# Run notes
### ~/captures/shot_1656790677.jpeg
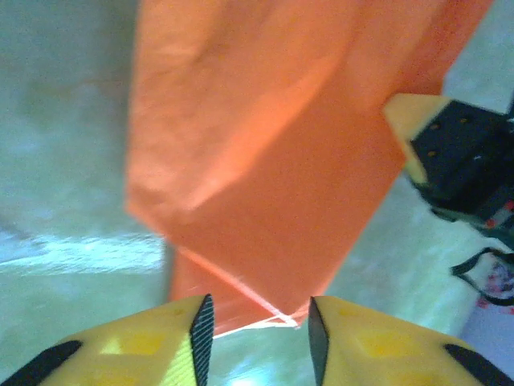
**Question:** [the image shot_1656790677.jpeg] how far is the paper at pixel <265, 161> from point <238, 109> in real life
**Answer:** 3.8 centimetres

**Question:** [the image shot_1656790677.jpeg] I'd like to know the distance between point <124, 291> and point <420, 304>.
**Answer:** 38.7 centimetres

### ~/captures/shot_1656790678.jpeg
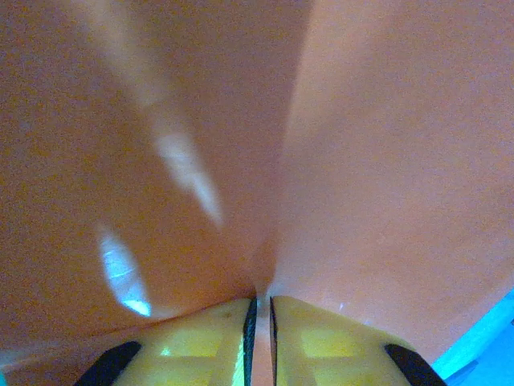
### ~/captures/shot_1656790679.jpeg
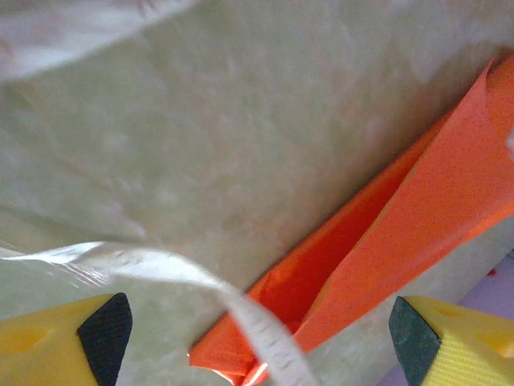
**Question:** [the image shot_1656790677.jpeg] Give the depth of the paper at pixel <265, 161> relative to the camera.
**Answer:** 19.6 centimetres

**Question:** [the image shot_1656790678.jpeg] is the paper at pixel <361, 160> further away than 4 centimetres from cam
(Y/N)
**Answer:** Y

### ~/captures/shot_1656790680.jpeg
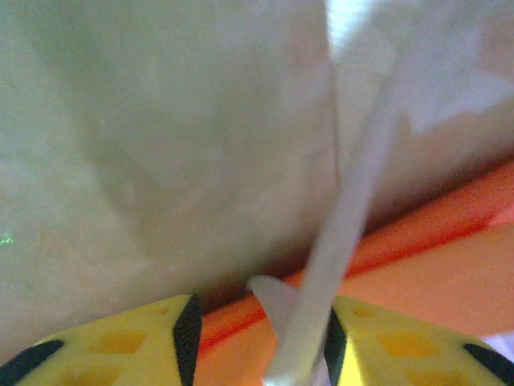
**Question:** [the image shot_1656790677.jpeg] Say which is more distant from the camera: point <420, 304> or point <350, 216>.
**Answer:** point <420, 304>

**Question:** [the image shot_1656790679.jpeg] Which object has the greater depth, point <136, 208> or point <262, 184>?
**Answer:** point <262, 184>

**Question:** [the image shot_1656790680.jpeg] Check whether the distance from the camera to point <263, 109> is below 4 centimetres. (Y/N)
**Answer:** N

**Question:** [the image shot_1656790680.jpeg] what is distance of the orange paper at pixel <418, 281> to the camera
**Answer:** 11.8 centimetres

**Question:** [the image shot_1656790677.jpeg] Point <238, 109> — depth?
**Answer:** 17.4 centimetres

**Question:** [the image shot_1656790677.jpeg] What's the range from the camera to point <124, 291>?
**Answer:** 17.5 centimetres

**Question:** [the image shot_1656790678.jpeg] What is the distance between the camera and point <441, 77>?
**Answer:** 8.3 centimetres

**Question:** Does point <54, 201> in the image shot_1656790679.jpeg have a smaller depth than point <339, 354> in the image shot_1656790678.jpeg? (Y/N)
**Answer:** N

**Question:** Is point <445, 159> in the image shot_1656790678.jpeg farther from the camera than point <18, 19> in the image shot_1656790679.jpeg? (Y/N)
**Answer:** N

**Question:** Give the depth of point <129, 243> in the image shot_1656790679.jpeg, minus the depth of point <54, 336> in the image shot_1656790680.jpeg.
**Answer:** 15.4 centimetres

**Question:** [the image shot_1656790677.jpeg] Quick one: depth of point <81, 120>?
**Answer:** 13.5 centimetres

